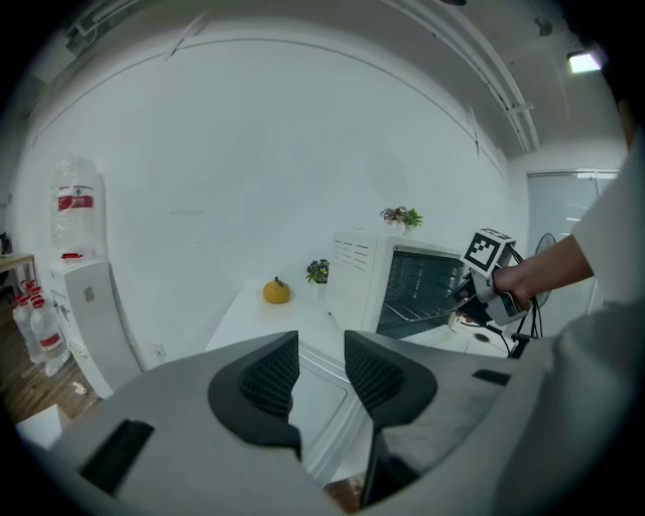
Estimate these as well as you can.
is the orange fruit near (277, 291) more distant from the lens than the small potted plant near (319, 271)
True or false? False.
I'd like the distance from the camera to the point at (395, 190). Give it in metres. The depth is 0.711 metres.
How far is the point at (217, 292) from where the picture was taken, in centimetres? Around 56.0 centimetres.
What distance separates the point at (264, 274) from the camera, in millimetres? That's 602 millimetres.
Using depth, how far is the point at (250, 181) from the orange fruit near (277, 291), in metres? Just about 0.436 metres.
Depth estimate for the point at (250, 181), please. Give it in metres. I'd estimate 0.529 metres.
